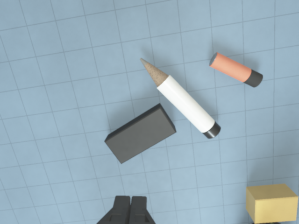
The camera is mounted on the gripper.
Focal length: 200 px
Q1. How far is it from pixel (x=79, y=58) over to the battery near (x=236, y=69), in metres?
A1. 0.153 metres

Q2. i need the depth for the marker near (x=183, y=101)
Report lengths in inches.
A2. 7.5 inches

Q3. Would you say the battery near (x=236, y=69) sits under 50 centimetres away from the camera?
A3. Yes

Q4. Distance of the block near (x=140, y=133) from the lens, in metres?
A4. 0.199 metres

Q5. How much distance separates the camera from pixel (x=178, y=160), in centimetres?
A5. 22.9 centimetres

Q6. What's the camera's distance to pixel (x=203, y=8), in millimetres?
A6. 185 millimetres

